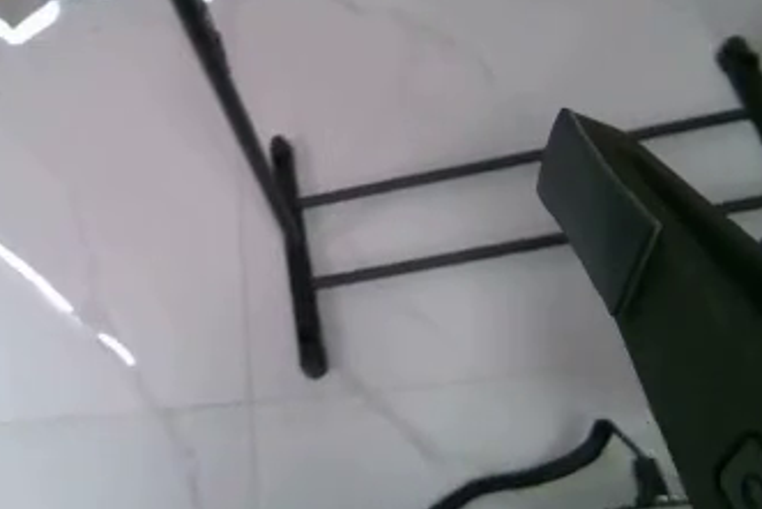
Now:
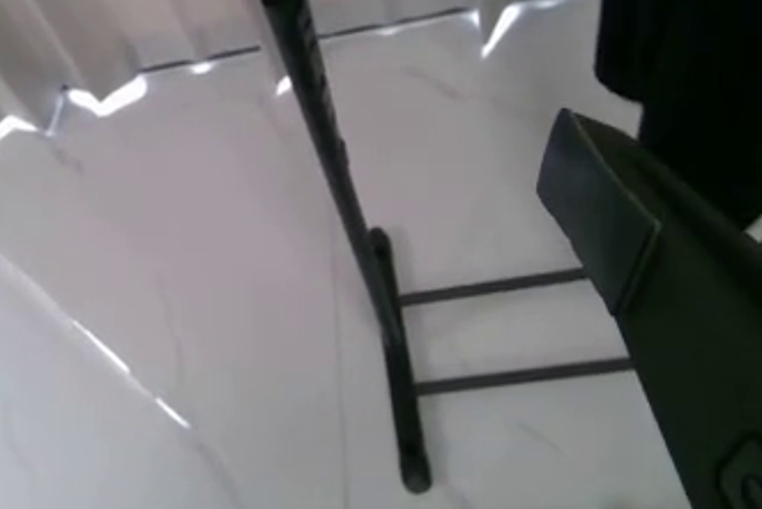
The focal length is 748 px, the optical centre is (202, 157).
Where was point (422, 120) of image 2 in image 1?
[325, 34]
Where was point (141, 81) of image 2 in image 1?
[53, 7]
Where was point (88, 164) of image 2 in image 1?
[3, 91]
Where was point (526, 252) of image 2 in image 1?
[419, 151]
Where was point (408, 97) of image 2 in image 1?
[312, 13]
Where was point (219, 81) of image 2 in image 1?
[129, 4]
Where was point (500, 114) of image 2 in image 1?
[399, 25]
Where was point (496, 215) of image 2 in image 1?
[392, 120]
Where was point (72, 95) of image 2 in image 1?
out of view
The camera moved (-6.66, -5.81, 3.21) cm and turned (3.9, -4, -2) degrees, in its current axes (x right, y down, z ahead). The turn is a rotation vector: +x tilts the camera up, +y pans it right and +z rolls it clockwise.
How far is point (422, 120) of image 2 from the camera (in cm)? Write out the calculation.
Match in image 1: (325, 34)
Lens distortion: small
Corrected for the turn = (325, 34) rotated by (-3.9, 4, 2) degrees = (381, 90)
Disparity in x = 381 - 422 = -41 px
Pixels from centre = 381 - 202 = 179 px
Depth = (focal length * move right - pixels from centre * move ahead) / disparity = (748 * (-6.66) - 179 * 3.21) / (-41) = (-4981.68 - 574.59) / (-41) = -5556.27 / (-41) = 135.5 cm
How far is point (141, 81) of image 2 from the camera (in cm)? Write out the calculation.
Match in image 1: (53, 7)
Lens distortion: small
Corrected for the turn = (53, 7) rotated by (-3.9, 4, 2) degrees = (112, 57)
Disparity in x = 112 - 141 = -29 px
Pixels from centre = 112 - 202 = -90 px
Depth = (focal length * move right - pixels from centre * move ahead) / disparity = (748 * (-6.66) - (-90) * 3.21) / (-29) = (-4981.68 - (-288.9)) / (-29) = -4692.78 / (-29) = 161.8 cm
